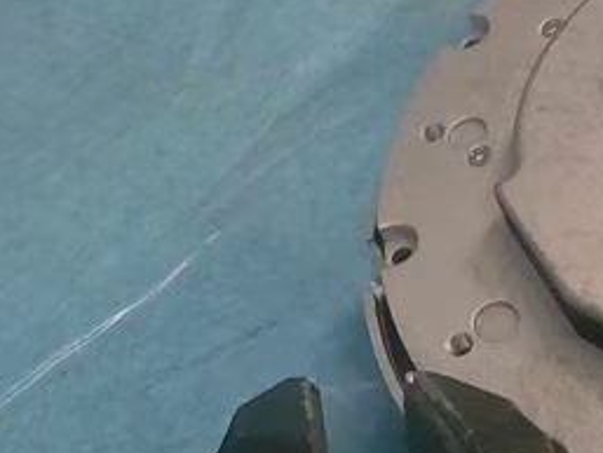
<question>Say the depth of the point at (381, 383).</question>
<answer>It's about 138 millimeters away.</answer>
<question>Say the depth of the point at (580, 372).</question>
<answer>It's about 97 millimeters away.</answer>
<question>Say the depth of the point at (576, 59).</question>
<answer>It's about 120 millimeters away.</answer>
